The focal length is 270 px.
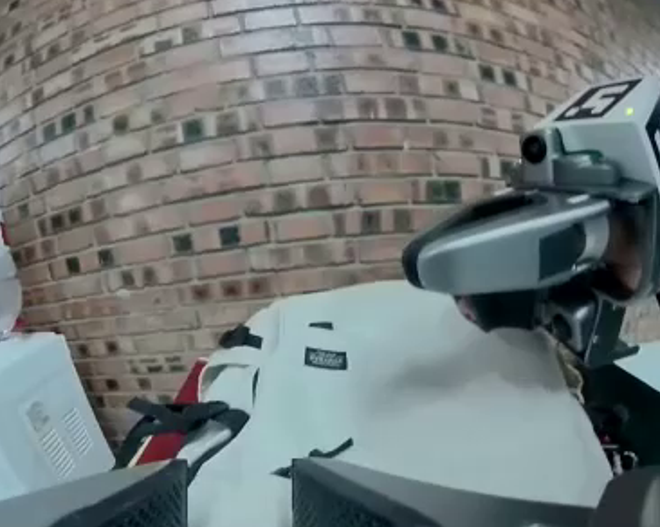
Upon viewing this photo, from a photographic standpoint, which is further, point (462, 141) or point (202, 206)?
point (462, 141)

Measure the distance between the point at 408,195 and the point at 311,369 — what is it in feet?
1.639

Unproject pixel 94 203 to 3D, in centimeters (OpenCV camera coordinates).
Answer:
(-53.1, -17.7, 49.4)

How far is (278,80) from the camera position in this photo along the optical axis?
556mm

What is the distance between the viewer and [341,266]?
25.09 inches

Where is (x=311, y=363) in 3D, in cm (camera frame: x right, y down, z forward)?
(-1.6, 10.0, 26.6)

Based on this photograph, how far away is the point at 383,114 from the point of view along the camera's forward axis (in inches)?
24.02

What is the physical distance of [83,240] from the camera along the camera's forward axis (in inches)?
19.59

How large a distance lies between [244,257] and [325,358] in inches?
15.00

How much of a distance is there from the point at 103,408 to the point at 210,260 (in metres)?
0.613

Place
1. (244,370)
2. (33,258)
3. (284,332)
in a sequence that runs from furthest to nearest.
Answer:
1. (33,258)
2. (284,332)
3. (244,370)

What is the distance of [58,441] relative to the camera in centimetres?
30.6

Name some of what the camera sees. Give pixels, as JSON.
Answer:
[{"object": "white backpack", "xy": [413, 387]}]

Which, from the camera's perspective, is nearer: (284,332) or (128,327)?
(284,332)

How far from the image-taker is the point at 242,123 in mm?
552

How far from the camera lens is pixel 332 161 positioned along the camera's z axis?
60.2 cm

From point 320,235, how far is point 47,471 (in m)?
0.807

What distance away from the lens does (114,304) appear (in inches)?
21.02
